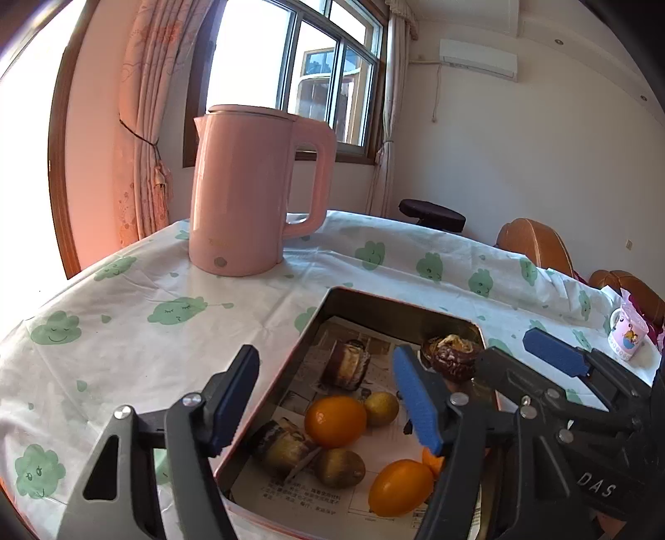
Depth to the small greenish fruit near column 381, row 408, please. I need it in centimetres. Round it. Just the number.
15
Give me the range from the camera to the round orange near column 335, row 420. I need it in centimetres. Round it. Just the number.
13
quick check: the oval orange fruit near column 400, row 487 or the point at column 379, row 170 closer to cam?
oval orange fruit near column 400, row 487
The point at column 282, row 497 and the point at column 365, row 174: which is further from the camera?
point at column 365, row 174
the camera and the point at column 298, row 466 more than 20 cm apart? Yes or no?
no
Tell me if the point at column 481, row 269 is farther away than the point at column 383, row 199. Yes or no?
no
